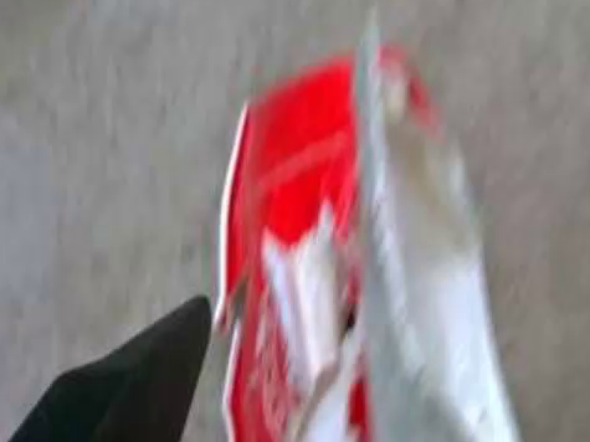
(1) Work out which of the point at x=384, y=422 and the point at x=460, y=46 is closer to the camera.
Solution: point at x=384, y=422
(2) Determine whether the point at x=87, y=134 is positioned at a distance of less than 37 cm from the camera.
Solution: yes
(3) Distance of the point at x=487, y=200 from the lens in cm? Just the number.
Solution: 19.4
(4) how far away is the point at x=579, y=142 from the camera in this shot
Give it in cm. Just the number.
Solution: 19.2
